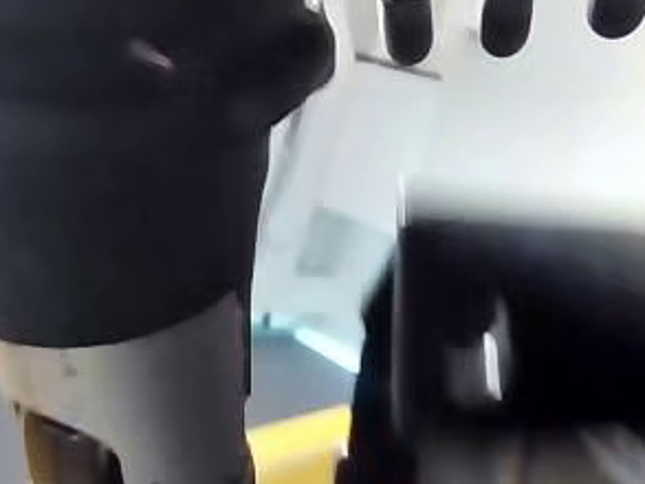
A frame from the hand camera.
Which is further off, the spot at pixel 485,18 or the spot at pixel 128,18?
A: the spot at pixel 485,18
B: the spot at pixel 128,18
A
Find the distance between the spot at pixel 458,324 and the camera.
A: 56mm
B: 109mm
B
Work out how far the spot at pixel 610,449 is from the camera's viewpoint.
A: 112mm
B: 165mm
A
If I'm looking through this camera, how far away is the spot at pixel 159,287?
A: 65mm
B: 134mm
A
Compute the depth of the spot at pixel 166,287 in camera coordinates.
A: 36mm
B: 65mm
B
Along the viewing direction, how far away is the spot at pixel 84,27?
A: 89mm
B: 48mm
B
